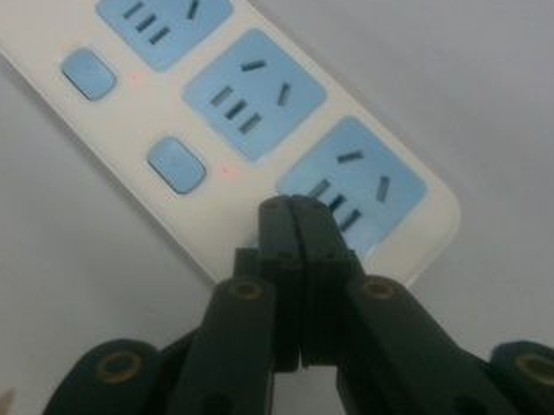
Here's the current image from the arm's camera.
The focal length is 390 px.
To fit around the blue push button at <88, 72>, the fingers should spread 0.4 in.
